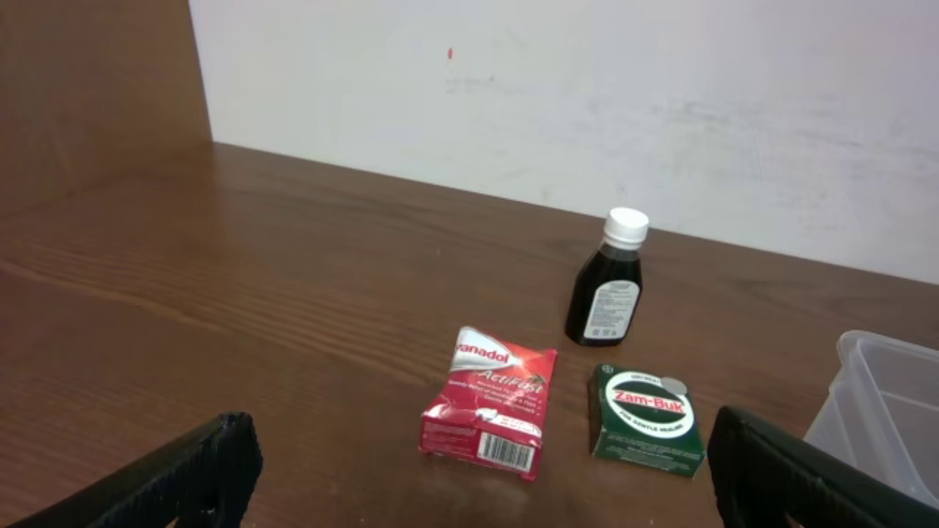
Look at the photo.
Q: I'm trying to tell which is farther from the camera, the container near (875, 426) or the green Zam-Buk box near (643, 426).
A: the green Zam-Buk box
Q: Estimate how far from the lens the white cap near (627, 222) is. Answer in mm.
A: roughly 336 mm
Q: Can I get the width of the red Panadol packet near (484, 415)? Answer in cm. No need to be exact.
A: roughly 6 cm
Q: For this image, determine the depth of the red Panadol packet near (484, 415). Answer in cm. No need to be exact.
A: roughly 27 cm
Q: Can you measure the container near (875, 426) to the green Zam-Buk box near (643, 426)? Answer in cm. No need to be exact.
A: roughly 11 cm
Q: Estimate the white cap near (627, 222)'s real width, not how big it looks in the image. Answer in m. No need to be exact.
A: roughly 0.03 m
